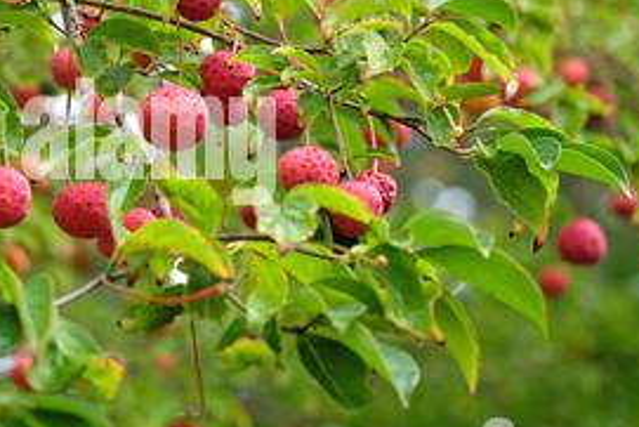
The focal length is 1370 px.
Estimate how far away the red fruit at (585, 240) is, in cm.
307.6
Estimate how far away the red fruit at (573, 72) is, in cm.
365.5
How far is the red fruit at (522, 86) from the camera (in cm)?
305.4
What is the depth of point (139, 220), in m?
1.778
